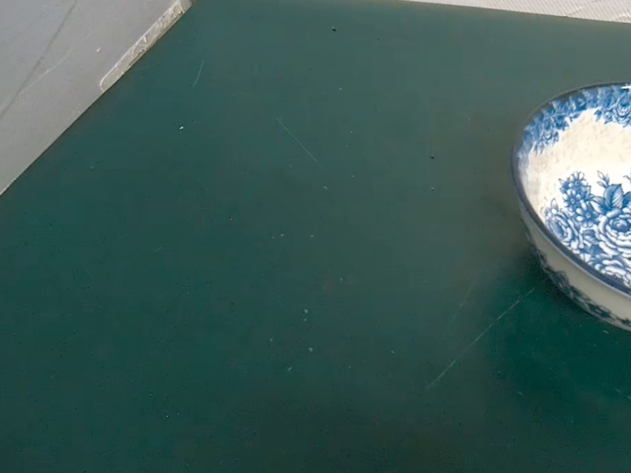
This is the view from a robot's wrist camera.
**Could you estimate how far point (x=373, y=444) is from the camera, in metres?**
Its depth is about 0.174 metres.

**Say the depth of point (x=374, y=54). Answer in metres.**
The depth is 0.348 metres.

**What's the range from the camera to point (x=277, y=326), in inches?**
8.4 inches, roughly.

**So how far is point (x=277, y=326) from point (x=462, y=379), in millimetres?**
Around 83 millimetres, point to point.

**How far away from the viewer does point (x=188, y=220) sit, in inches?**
The camera is 10.5 inches from point (x=188, y=220).

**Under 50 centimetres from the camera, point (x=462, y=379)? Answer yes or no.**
yes

